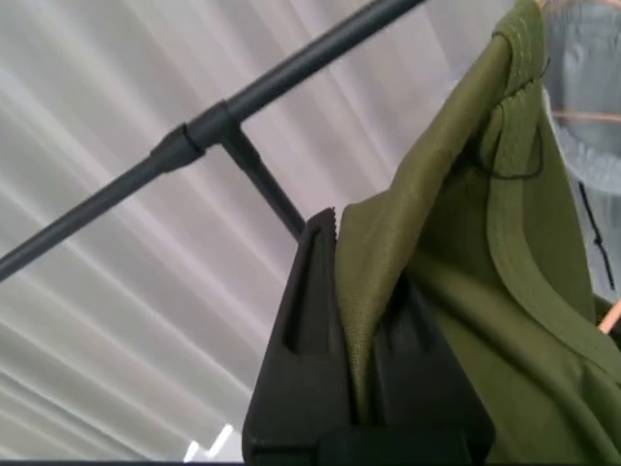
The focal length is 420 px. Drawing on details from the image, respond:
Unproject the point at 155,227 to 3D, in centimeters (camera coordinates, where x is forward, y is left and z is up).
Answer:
(110.4, 41.3, 1.4)

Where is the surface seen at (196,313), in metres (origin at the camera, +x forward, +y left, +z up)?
(1.261, 0.349, -0.249)

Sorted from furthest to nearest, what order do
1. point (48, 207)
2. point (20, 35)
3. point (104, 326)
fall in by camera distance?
point (104, 326) → point (48, 207) → point (20, 35)

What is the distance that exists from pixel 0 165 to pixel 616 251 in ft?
3.98

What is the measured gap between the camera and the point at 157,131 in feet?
3.19

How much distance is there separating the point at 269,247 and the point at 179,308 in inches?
13.35

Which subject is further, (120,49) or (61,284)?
(61,284)

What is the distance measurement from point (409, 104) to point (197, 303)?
2.683 ft

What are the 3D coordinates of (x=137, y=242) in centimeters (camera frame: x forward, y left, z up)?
(111.8, 46.8, -2.8)

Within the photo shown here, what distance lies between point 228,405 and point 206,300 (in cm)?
47.3

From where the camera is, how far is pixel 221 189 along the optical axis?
1080 mm

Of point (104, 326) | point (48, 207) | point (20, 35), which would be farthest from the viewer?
point (104, 326)

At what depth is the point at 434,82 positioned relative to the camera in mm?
997

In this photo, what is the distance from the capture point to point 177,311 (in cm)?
124.6

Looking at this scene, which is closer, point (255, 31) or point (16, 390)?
point (255, 31)

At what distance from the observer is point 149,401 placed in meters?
1.41

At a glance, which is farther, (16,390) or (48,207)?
(16,390)

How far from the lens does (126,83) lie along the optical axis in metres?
0.92

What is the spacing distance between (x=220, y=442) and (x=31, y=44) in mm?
1402

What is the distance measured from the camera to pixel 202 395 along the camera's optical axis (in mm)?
1429

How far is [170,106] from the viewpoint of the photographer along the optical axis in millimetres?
953

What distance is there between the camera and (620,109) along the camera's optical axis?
423 millimetres

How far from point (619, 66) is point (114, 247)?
1.11 metres
